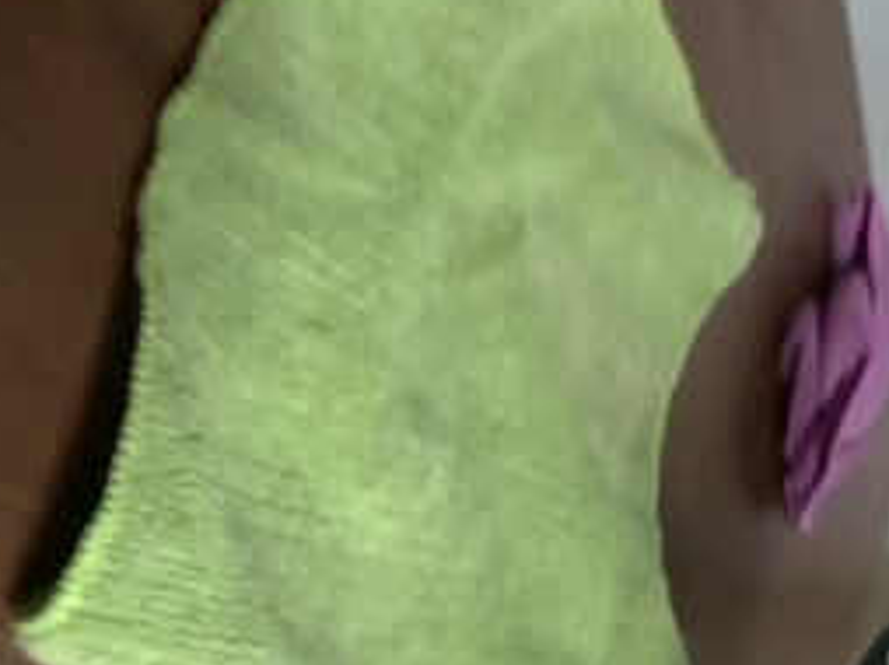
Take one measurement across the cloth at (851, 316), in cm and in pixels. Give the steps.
Real size ≈ 19.8 cm
Endpoints: (800, 525), (881, 199)
Size in the image = sqrt((881 - 800)^2 + (525 - 199)^2) = 336 px
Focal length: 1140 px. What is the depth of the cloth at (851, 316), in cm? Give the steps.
Depth = focal length * real size / size in the image = 1140 * 19.8 / 336 = 67.2 cm
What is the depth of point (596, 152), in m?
0.386
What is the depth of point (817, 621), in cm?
87.8
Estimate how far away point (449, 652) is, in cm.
35.5
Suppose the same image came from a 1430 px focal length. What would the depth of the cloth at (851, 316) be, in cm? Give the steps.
Depth = focal length * real size / size in the image = 1430 * 19.8 / 336 = 84.3 cm
